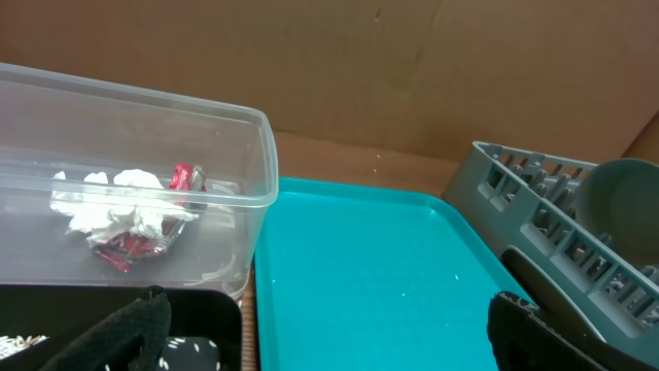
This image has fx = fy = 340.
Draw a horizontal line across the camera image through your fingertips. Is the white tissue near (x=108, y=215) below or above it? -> above
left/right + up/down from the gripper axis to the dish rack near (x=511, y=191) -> right 9.7 in; down 5.2 in
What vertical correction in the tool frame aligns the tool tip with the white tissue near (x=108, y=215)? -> down 1.6 in
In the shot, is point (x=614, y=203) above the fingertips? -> yes
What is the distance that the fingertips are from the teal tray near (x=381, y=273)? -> ~10.9 in
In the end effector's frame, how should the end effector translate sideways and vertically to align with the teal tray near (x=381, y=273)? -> right 2.2 in; down 6.7 in
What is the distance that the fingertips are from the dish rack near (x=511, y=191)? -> ~17.1 in
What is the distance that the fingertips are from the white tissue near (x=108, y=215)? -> ~7.6 in
